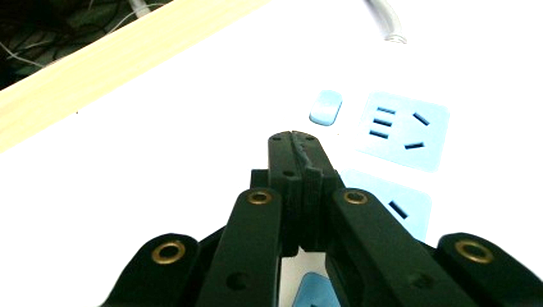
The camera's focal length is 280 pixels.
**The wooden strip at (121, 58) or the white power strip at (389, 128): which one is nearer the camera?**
the white power strip

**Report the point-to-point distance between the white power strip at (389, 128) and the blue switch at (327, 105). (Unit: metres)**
0.029 metres

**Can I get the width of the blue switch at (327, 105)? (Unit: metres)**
0.012 metres

